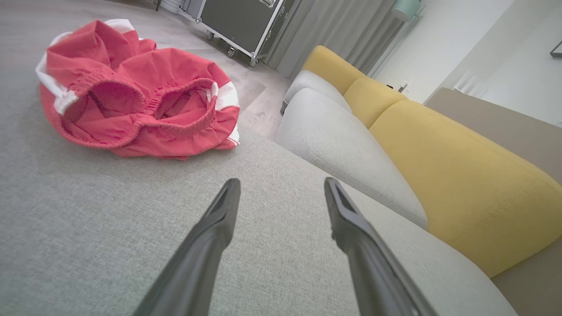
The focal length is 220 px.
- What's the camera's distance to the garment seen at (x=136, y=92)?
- ~205 millimeters
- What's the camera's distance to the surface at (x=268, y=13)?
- ~2174 millimeters
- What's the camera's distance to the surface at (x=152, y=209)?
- ~187 millimeters
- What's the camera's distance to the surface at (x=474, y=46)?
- ~1498 millimeters
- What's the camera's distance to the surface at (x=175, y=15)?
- ~2605 millimeters
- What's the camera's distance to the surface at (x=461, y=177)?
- ~779 millimeters
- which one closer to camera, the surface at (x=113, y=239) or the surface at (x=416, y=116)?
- The surface at (x=113, y=239)
